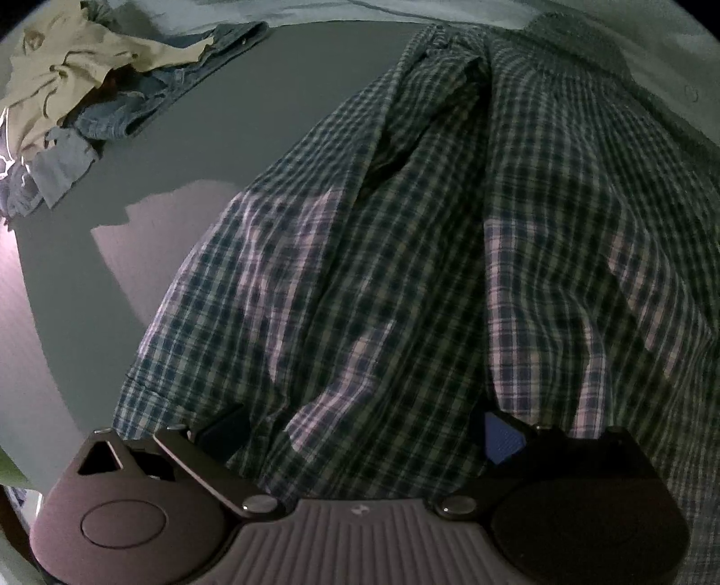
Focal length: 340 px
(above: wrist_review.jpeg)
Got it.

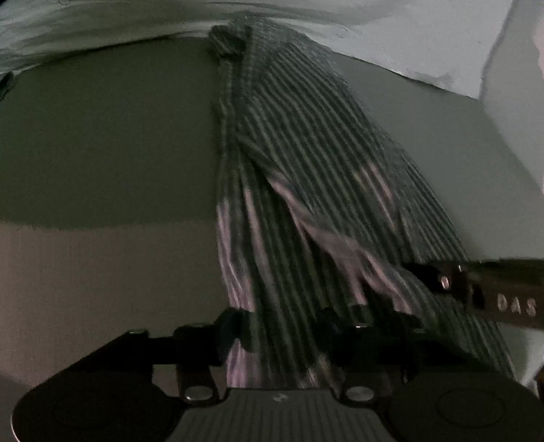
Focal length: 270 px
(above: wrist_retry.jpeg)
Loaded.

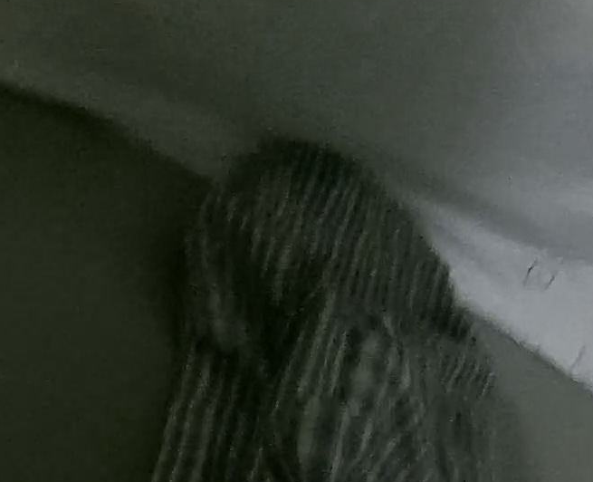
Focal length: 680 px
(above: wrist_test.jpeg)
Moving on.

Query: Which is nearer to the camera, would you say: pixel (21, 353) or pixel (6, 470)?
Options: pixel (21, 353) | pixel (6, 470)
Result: pixel (6, 470)
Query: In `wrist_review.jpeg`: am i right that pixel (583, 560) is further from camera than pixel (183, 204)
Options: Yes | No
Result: No
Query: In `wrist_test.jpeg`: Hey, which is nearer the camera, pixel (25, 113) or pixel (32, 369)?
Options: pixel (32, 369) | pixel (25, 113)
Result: pixel (32, 369)
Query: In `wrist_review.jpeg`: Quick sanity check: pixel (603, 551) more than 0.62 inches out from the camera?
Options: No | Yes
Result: Yes
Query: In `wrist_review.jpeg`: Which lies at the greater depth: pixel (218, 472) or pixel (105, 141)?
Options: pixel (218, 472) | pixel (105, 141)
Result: pixel (105, 141)
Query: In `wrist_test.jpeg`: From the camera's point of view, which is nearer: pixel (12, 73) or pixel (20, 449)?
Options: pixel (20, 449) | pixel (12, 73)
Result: pixel (20, 449)
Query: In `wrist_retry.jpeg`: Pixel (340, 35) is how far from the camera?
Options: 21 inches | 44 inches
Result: 21 inches
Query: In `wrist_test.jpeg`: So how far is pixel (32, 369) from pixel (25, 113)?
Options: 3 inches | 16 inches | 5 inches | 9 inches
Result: 9 inches
